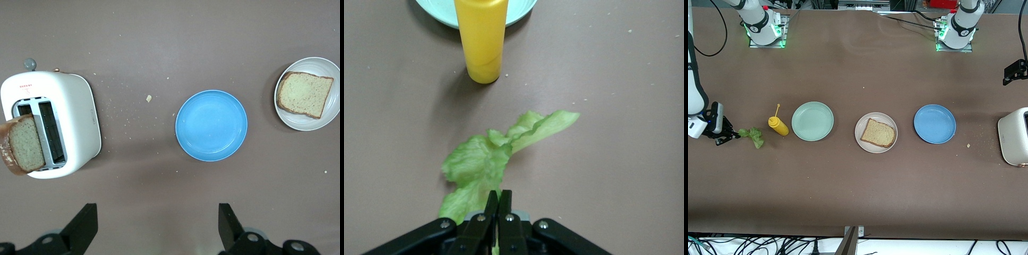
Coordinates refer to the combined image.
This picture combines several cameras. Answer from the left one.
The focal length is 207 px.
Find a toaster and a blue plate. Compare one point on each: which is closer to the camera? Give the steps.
Toaster: pixel (74, 119), depth ≈ 42.8 cm
Blue plate: pixel (211, 125), depth ≈ 57.9 cm
Depths: 42.8 < 57.9
Closer to the camera: toaster
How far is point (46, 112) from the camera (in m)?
0.418
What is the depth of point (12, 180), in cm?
59.5
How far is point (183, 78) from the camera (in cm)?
55.9
